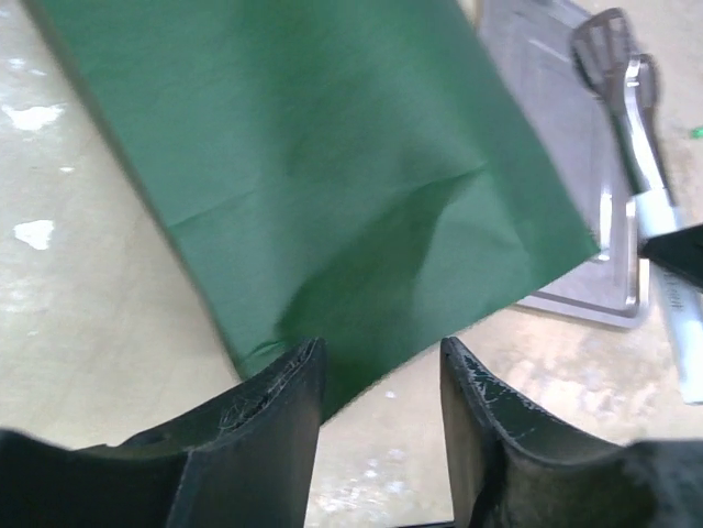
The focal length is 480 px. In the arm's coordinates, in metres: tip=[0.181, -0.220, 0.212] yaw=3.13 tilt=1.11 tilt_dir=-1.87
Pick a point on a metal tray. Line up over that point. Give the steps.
Metal tray: at (598, 294)
Spot straight below the gripper: (246, 351)
Error right in the picture ≈ 0.351 m
Error up in the picture ≈ 0.063 m
Picture right, in the arm's axes = (cos(yaw), sin(yaw)) = (cos(3.13), sin(3.13)) = (-1.000, 0.012)
Picture up, in the arm's axes = (-sin(yaw), cos(yaw)) = (-0.012, -1.000)
Move = error right × picture right + error up × picture up = 0.351 × (-1.000, 0.012) + 0.063 × (-0.012, -1.000) = (-0.352, -0.059) m
Target = tip + move = (0.181, -0.220) + (-0.352, -0.059) = (-0.171, -0.279) m
Length of the move = √((-0.352)² + (-0.059)²) = 0.357 m
Lined up before the move (within 0.02 m)? 0.357 ≥ 0.02, so no
